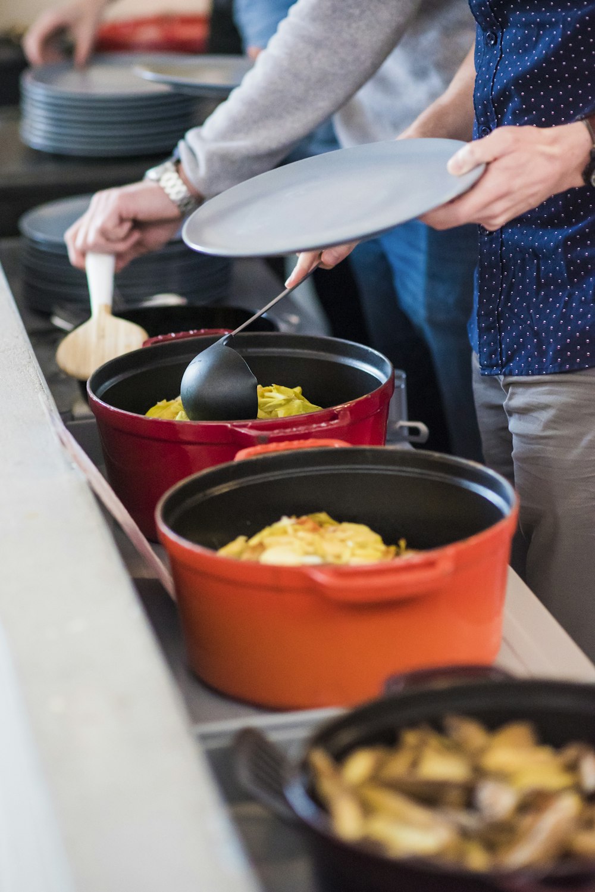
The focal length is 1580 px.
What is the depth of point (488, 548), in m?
1.184
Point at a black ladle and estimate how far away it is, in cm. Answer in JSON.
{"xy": [224, 376], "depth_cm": 147.2}
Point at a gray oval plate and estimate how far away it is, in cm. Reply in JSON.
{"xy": [329, 198], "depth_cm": 149.0}
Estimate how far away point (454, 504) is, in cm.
131.3
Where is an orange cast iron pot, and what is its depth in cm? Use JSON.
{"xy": [332, 600], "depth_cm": 116.1}
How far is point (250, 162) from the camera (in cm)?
199.6
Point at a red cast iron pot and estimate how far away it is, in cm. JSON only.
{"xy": [218, 442], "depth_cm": 141.0}
